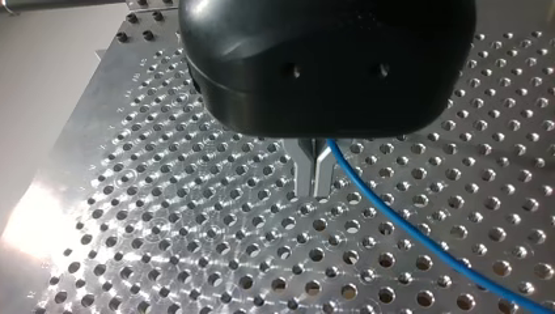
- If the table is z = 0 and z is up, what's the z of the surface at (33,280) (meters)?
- 0.000 meters
